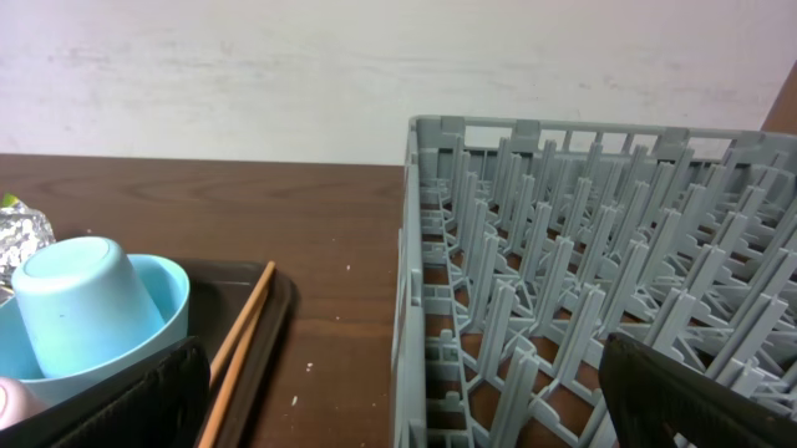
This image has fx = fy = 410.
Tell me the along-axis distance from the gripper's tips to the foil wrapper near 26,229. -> 24.6 cm along the approach axis.
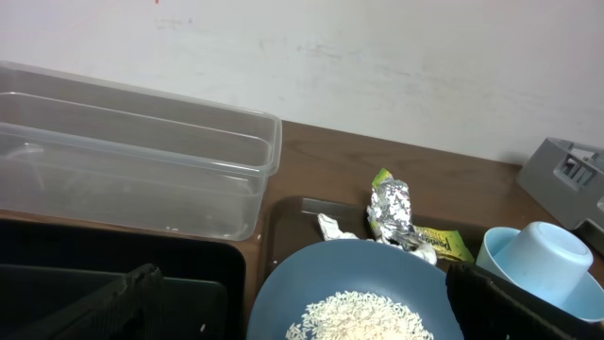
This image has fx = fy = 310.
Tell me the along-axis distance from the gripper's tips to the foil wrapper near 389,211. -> 23.6 cm along the approach axis.
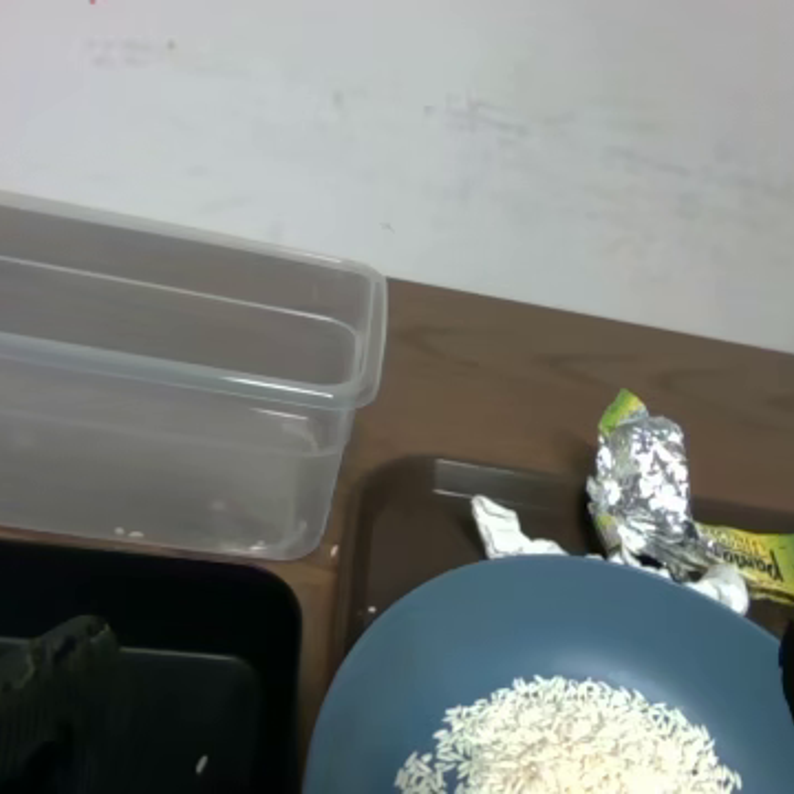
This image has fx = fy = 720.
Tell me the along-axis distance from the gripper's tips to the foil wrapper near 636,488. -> 23.7 cm along the approach axis.
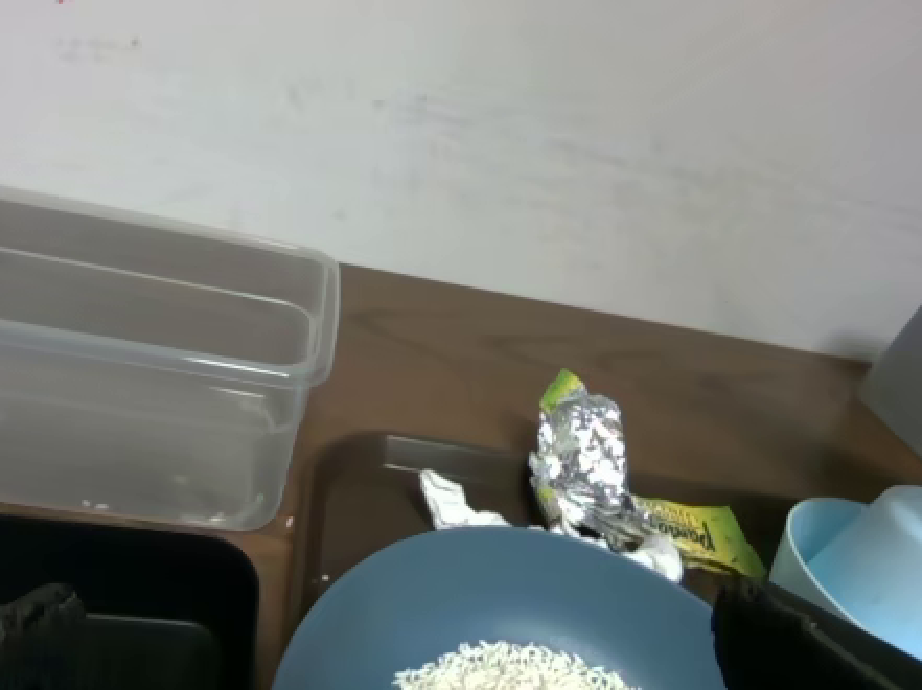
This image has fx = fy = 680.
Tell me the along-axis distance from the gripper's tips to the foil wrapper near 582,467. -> 23.5 cm along the approach axis.
